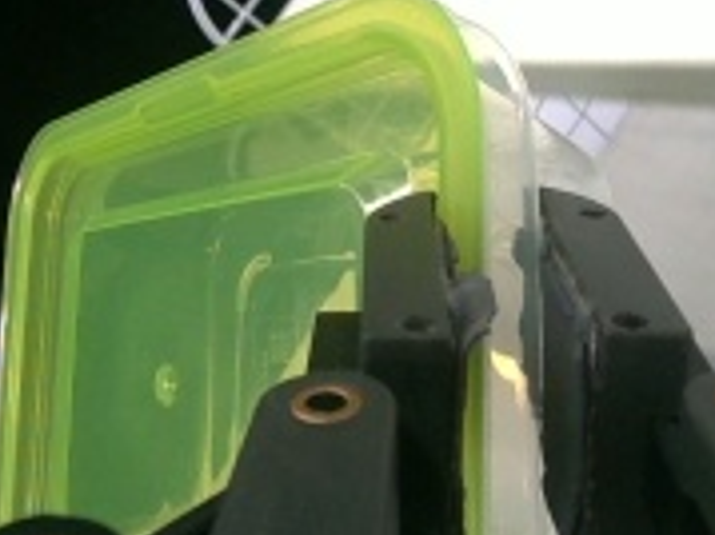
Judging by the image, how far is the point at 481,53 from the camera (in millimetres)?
121

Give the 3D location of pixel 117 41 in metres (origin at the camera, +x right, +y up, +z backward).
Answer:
(-0.318, 0.302, -1.160)

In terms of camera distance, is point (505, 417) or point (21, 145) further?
point (21, 145)

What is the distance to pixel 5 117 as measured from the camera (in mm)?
1129

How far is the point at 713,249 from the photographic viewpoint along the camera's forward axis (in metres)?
0.37

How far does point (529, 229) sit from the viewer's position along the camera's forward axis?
0.351 ft

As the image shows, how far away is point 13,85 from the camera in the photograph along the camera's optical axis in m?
1.12

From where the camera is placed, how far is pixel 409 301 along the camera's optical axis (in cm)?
8.5

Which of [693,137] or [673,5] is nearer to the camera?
[673,5]

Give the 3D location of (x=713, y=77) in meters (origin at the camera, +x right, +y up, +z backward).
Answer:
(0.065, 0.034, -0.152)

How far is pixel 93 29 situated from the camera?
1142 millimetres

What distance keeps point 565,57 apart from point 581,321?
11.6cm

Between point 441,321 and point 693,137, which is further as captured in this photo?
point 693,137

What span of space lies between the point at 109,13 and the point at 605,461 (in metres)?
1.18

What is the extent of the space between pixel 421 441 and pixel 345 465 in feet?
0.05

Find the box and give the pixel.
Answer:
(205, 317)

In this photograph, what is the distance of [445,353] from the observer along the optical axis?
0.261 ft
